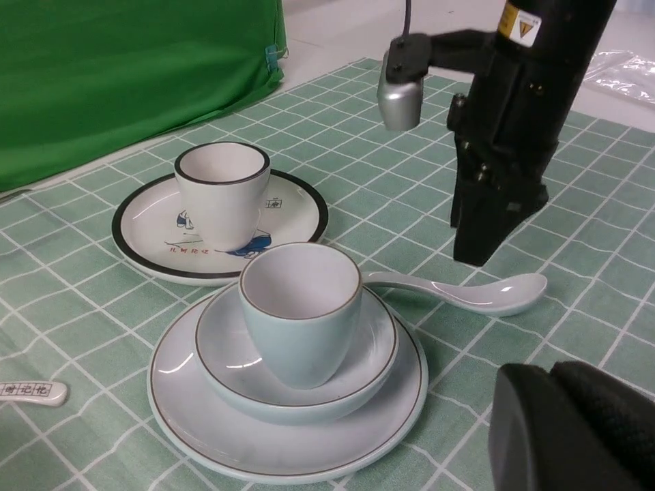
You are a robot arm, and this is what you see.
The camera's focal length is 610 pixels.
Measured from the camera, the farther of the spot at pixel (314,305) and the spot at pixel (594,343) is the spot at pixel (594,343).
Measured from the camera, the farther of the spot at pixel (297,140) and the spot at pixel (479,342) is the spot at pixel (297,140).
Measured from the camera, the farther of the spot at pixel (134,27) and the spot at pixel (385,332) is the spot at pixel (134,27).
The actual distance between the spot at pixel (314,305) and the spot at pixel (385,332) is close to 0.05 metres.
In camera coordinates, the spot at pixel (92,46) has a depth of 0.64 metres.
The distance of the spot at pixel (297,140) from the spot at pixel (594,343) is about 0.41 metres.
